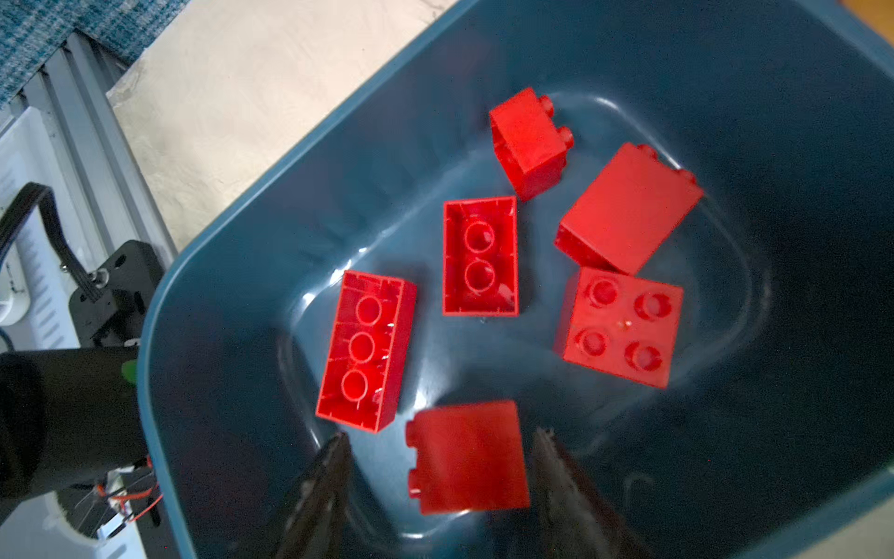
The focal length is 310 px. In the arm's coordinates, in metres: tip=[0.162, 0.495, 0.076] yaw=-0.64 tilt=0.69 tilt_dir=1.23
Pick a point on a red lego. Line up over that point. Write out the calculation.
Red lego: pixel (467, 474)
Spot straight below the gripper: (459, 434)
Gap right in the image ≈ 0.003 m
Gap up in the image ≈ -0.012 m
Image right, in the arm's axes = (cos(yaw), sin(yaw)) = (cos(-0.64), sin(-0.64)) = (0.802, -0.597)
Image up, in the arm's axes = (-sin(yaw), cos(yaw)) = (0.597, 0.802)
Move = gap right × image right + gap up × image up = 0.003 × (0.802, -0.597) + (-0.012) × (0.597, 0.802) = (-0.005, -0.011) m
Goal = tip + move = (0.162, 0.495) + (-0.005, -0.011) = (0.157, 0.484) m
Distance to move = √((-0.005)² + (-0.011)²) = 0.012 m
Lined up before the move (within 0.02 m)? 0.012 < 0.02, so yes
